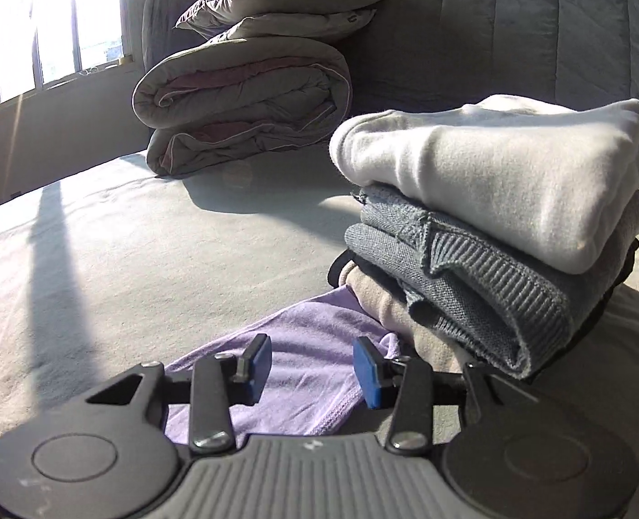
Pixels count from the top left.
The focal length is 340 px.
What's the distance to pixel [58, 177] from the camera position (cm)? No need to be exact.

163 centimeters

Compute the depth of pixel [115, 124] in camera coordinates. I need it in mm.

1729 millimeters

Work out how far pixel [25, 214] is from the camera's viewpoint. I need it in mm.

619 millimeters

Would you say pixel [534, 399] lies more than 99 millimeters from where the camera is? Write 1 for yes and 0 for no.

0

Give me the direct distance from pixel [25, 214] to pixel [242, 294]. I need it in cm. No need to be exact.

78 centimeters

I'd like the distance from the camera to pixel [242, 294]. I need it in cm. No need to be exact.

28 centimeters

